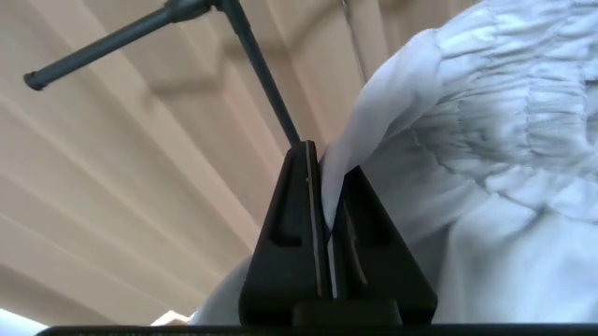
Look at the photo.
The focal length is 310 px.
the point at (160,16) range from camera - 34.0 cm
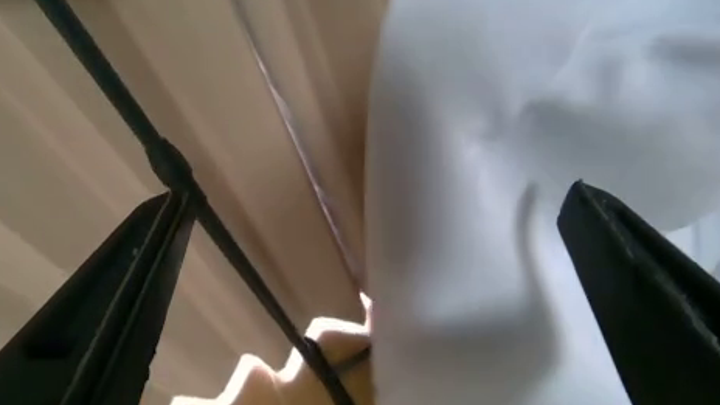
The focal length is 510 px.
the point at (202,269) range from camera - 83.3 cm
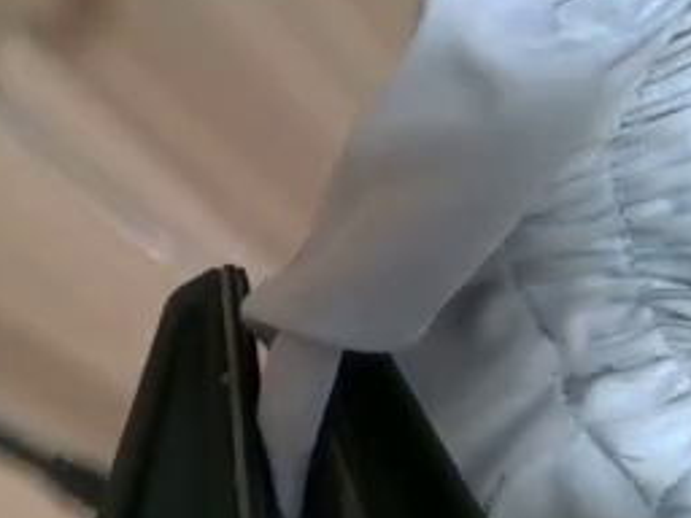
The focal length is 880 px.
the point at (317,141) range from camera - 70.3 cm
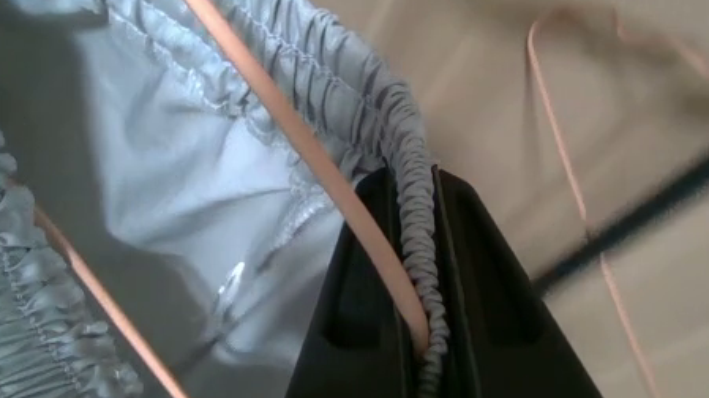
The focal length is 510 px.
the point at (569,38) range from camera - 39.5 cm
